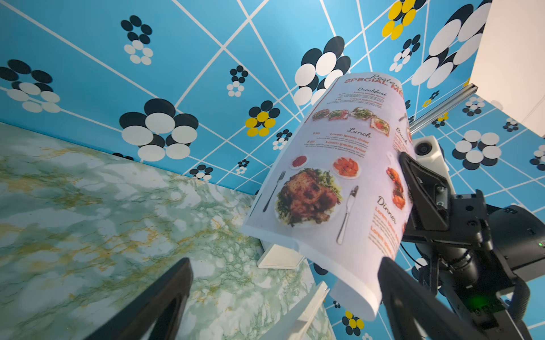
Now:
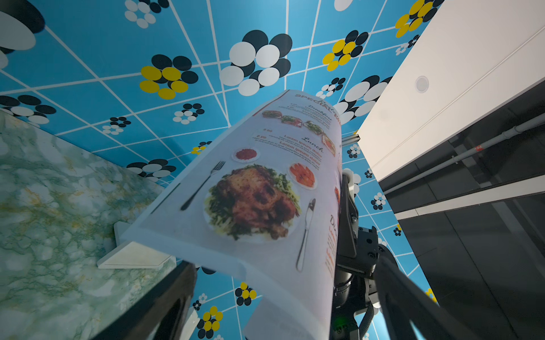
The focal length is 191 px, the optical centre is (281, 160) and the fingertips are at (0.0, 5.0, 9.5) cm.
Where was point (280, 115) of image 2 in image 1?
[328, 113]
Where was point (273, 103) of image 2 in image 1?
[322, 101]
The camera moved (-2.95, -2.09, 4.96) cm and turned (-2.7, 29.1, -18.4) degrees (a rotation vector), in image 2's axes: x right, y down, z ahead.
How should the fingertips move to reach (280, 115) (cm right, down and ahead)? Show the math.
In image 1: (328, 113)
Lens distortion: small, but non-square pixels can throw off triangulation
Depth by eye ≈ 18.6 cm
Right of the camera ≈ -0.1 cm
Down from the camera ≈ -4.1 cm
From the fingertips = (right, down, depth) − fingertips = (-0.1, -4.1, 18.6) − (0.0, 5.0, 9.5) = (-0.1, -9.1, 9.1) cm
Between the fingers? no
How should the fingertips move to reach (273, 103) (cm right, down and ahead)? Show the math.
In image 1: (322, 101)
Lens distortion: small, but non-square pixels can throw off triangulation
Depth by eye ≈ 20.6 cm
Right of the camera ≈ -0.8 cm
Down from the camera ≈ -5.7 cm
From the fingertips = (right, down, depth) − fingertips = (-0.8, -5.7, 20.6) − (0.0, 5.0, 9.5) = (-0.8, -10.7, 11.1) cm
Between the fingers? no
